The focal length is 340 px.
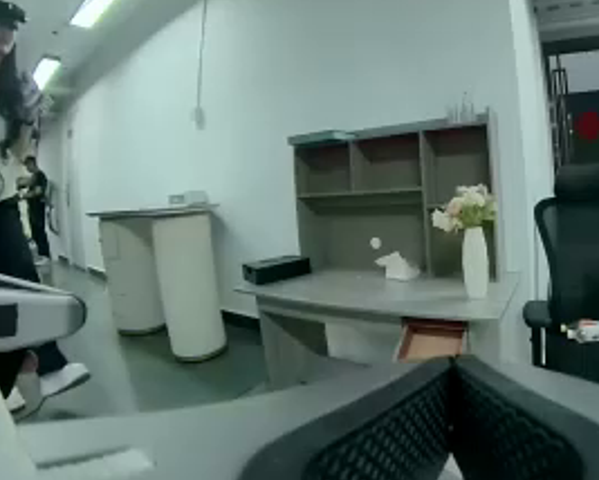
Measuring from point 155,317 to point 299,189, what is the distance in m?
1.249

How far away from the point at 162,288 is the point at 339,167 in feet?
3.475

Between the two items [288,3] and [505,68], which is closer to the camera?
[505,68]

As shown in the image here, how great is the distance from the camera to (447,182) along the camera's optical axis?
3.824ft

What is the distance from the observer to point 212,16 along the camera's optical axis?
211.0 centimetres

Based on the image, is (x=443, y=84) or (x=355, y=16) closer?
(x=443, y=84)

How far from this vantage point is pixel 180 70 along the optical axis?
239.4cm

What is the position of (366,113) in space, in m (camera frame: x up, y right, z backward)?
(0.532, 0.256, -1.371)

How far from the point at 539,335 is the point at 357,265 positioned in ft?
2.701

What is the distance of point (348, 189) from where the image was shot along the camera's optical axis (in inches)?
58.77

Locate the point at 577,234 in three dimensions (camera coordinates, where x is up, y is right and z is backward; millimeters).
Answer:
(-9, 1065, -1027)

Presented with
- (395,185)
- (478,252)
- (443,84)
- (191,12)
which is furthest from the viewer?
(191,12)

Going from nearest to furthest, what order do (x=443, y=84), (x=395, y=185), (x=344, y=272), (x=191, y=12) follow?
(x=443, y=84) < (x=395, y=185) < (x=344, y=272) < (x=191, y=12)

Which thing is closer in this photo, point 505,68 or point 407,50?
point 505,68

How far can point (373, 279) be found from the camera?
1305 mm

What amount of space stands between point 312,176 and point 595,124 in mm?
3537

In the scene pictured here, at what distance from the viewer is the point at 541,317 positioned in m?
0.821

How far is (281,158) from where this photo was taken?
5.753ft

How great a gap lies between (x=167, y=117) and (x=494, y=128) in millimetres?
2330

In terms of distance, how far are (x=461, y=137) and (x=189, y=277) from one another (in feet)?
4.599

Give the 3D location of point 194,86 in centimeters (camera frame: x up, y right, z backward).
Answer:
(97.1, -75.1, -227.1)

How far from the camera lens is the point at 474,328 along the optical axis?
32.91 inches

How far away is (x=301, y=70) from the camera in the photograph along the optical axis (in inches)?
62.82
